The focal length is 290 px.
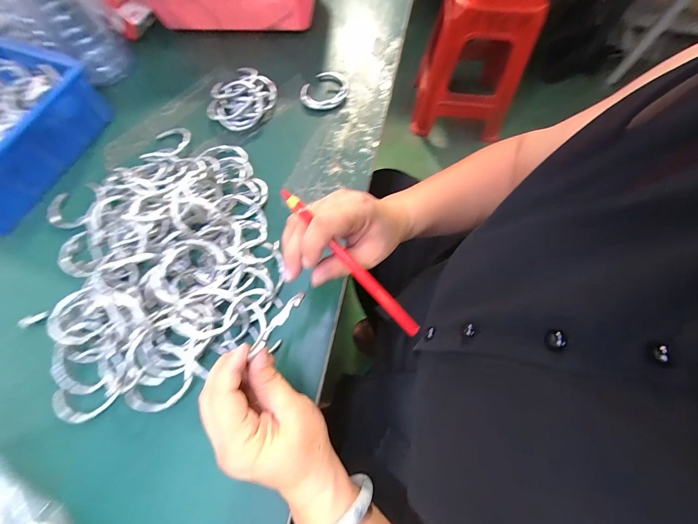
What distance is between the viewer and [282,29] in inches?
18.44

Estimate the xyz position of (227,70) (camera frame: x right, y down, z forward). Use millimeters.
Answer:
(-184, -291, 448)

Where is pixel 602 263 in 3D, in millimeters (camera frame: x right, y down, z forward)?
(139, 1, 161)

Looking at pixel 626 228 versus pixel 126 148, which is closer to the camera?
pixel 626 228

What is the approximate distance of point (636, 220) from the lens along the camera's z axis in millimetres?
157

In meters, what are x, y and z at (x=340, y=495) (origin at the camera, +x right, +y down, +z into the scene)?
(-0.006, 0.166, 0.209)

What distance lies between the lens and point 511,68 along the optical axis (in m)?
1.093

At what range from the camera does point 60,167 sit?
15.06 inches

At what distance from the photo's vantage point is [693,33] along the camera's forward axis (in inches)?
52.91

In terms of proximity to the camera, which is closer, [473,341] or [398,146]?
[473,341]

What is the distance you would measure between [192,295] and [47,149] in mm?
291

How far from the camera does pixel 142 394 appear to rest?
11.30 inches

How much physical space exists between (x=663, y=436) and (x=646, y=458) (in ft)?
0.039

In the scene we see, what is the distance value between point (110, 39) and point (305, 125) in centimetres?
32.5

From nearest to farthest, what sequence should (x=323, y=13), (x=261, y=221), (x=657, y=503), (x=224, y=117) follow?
(x=657, y=503)
(x=261, y=221)
(x=224, y=117)
(x=323, y=13)

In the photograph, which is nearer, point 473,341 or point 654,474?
point 654,474

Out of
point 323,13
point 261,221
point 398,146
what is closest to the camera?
point 261,221

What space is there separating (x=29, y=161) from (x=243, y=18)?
1.144 feet

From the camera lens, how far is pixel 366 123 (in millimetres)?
412

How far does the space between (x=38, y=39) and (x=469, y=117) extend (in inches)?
50.85

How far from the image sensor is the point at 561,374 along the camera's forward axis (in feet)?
0.506

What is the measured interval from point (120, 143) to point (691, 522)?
0.603m

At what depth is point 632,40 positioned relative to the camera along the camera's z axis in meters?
1.372
